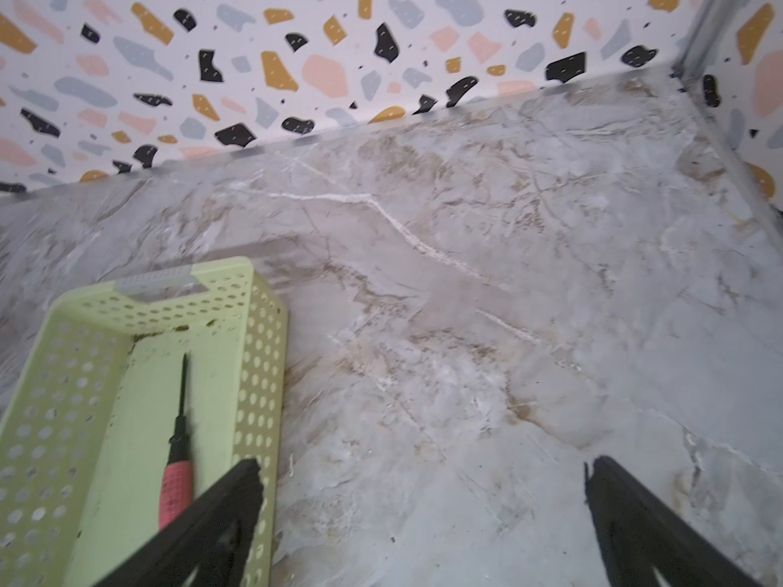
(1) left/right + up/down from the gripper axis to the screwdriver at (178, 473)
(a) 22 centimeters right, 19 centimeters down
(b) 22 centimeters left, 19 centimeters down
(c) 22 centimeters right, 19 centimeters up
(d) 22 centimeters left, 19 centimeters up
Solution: b
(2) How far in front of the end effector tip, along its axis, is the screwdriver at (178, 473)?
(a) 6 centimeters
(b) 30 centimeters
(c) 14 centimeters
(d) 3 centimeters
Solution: c
